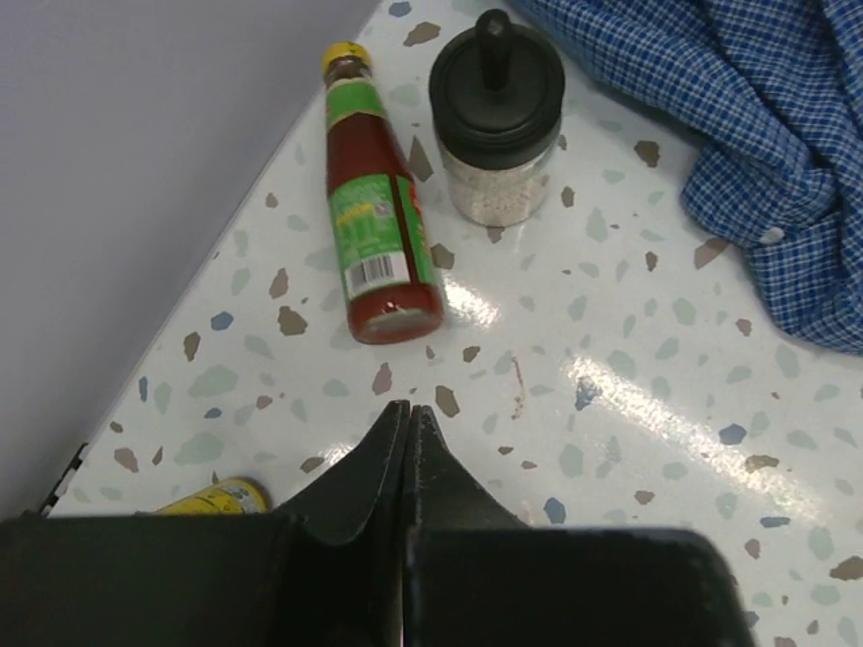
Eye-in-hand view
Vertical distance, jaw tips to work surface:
18 centimeters.
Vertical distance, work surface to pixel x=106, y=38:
12 centimeters.
